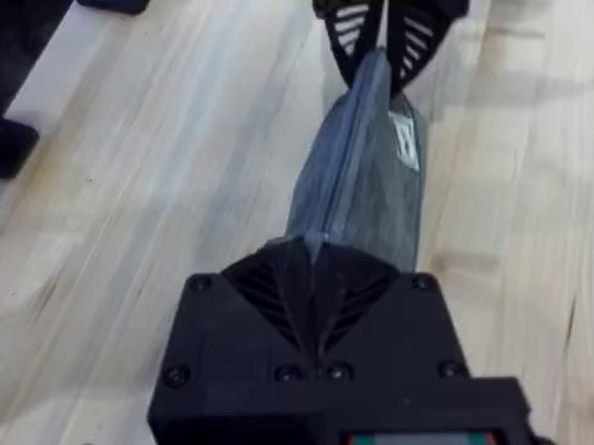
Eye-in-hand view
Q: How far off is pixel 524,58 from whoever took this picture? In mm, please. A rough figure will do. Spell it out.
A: three hundred forty-two millimetres
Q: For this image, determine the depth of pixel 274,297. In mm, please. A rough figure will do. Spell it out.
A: one hundred forty-three millimetres
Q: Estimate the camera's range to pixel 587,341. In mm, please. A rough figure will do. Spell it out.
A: two hundred seventy-one millimetres
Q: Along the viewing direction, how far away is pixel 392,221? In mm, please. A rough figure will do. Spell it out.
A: two hundred thirty-five millimetres
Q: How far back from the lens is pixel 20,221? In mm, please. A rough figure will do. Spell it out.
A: three hundred forty-two millimetres
